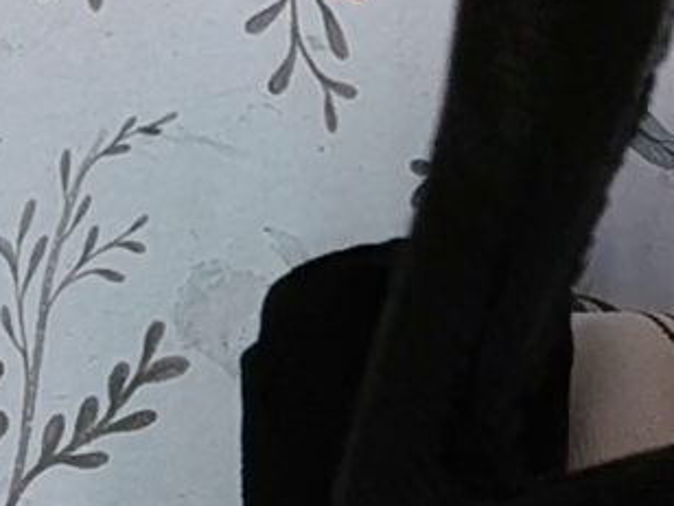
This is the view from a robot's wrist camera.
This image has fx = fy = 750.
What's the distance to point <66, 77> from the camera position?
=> Approximately 10.9 cm.
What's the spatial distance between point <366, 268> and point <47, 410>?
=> Roughly 5.3 cm in a straight line.
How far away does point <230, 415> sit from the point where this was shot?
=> Maybe 10.7 cm.
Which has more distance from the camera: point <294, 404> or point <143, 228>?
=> That would be point <143, 228>.
